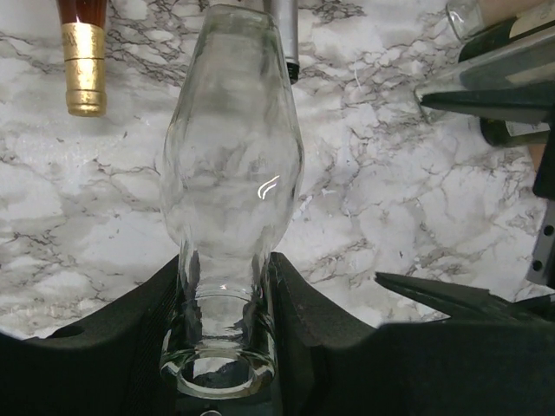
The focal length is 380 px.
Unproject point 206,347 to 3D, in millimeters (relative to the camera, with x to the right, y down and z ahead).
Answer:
(-21, 41, 109)

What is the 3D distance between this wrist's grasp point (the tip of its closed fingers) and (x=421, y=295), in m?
0.103

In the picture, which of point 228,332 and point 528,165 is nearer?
point 228,332

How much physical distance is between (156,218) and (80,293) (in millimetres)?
95

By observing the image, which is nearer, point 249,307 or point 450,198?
point 249,307

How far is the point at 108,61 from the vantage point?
32.8 centimetres

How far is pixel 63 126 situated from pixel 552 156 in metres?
0.350

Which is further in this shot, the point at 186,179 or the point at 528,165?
the point at 528,165

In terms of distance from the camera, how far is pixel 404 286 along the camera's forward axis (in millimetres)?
195

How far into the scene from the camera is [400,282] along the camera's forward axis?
0.197 metres

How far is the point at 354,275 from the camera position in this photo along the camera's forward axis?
44.3cm

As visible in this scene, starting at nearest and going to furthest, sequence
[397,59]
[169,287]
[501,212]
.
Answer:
1. [169,287]
2. [397,59]
3. [501,212]

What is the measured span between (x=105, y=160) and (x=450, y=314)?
294 millimetres

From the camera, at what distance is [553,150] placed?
0.672 ft

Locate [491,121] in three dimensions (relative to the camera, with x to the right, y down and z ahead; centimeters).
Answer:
(27.0, -10.9, 49.9)

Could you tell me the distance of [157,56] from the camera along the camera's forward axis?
34.5 cm

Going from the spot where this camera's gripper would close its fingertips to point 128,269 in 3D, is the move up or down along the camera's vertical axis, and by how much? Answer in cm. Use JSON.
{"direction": "down", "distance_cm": 3.7}

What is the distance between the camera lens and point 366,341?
0.042 metres

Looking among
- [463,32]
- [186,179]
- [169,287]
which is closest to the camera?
[169,287]

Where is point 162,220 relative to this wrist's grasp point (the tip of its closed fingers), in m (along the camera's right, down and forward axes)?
(-0.090, -0.009, 0.203)

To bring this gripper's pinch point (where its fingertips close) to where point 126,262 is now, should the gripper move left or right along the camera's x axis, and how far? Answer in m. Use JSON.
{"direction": "left", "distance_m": 0.122}

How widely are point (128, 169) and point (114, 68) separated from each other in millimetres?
93

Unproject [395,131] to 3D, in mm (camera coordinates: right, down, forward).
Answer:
(139, -91, 461)

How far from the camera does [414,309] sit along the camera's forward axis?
482 mm

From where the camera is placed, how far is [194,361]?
0.108m

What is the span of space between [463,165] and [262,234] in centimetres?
45.5

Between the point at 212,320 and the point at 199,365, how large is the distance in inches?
0.52
